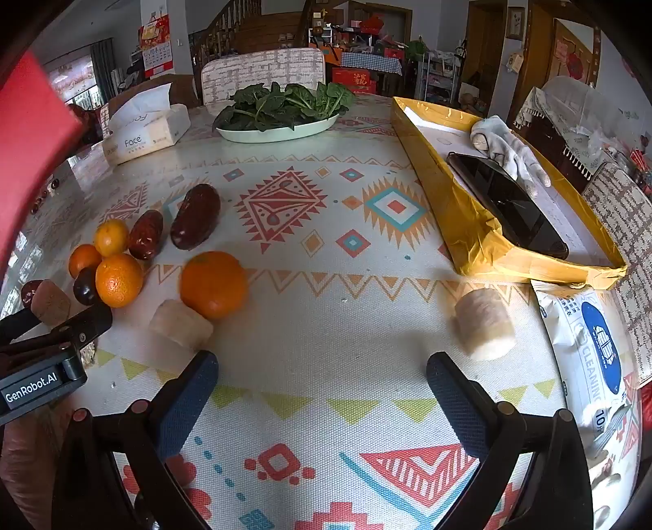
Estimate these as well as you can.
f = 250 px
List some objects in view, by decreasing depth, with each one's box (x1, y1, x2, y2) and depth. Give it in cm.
1. white tissue box: [102, 104, 190, 166]; 25.5 cm
2. white plate: [217, 115, 339, 143]; 24.7 cm
3. green leafy vegetable: [213, 82, 354, 131]; 24.0 cm
4. white glove: [471, 116, 551, 198]; 24.0 cm
5. black smartphone: [447, 152, 569, 260]; 15.8 cm
6. dark red date: [170, 183, 221, 250]; 14.2 cm
7. dark red date: [128, 210, 164, 260]; 13.7 cm
8. yellow cardboard box: [391, 97, 627, 289]; 12.0 cm
9. orange citrus fruit: [95, 254, 144, 308]; 11.5 cm
10. orange citrus fruit: [180, 252, 248, 319]; 10.8 cm
11. beige cylindrical food piece: [149, 300, 213, 351]; 9.6 cm
12. beige cylindrical food piece: [455, 288, 516, 361]; 9.4 cm

